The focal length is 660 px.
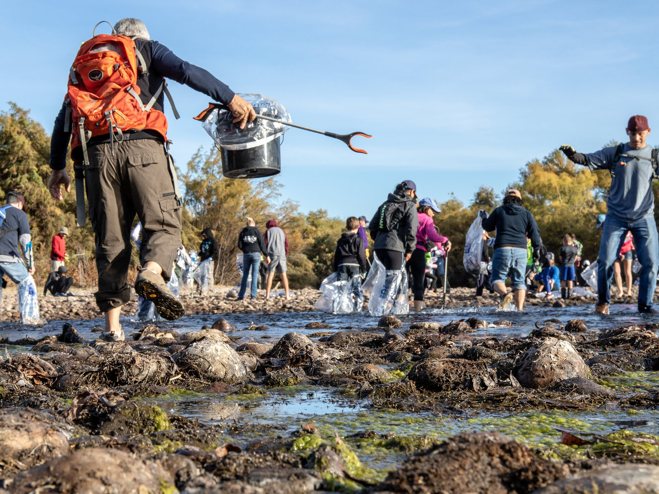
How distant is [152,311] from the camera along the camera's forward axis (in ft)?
32.7

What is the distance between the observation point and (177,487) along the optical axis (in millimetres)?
1709

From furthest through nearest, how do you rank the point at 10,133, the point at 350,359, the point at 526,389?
1. the point at 10,133
2. the point at 350,359
3. the point at 526,389

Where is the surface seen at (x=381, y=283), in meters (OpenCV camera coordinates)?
(0.84, 0.59, 10.71)

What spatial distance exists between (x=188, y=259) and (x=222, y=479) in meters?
16.2

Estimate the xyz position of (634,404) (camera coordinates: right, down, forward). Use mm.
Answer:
(1357, 699, 2974)

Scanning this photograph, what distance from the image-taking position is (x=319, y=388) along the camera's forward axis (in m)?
3.47

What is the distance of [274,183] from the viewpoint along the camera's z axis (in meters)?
36.4

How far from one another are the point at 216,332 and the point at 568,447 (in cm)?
426

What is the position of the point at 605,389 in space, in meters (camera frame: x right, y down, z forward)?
(1.30, 0.67, 3.15)

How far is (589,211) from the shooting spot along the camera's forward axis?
4280 cm

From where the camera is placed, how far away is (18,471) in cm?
180

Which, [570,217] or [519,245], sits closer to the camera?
[519,245]

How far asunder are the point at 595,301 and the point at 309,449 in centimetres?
1416

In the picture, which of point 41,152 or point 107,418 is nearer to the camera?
point 107,418

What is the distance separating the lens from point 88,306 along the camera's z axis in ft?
44.9

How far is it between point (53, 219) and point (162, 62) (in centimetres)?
2973

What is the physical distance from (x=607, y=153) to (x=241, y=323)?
18.0 feet

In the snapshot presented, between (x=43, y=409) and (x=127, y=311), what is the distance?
34.0ft

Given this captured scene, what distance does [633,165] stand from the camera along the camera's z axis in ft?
28.2

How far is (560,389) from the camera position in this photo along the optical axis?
125 inches

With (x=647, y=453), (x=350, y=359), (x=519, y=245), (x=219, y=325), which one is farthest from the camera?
(x=519, y=245)

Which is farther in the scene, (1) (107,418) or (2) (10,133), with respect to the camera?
(2) (10,133)
